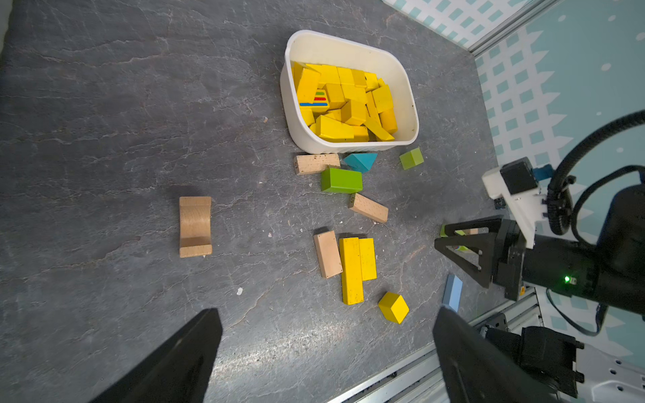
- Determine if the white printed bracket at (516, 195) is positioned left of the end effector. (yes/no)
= No
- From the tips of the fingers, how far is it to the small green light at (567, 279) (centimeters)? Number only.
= 30.2
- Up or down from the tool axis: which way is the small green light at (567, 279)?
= down
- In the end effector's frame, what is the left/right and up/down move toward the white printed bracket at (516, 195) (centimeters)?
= right by 22.3 and down by 3.0
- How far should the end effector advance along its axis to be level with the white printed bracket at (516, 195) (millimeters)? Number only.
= 172
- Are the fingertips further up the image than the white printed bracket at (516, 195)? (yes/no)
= No
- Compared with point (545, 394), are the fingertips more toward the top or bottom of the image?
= Top
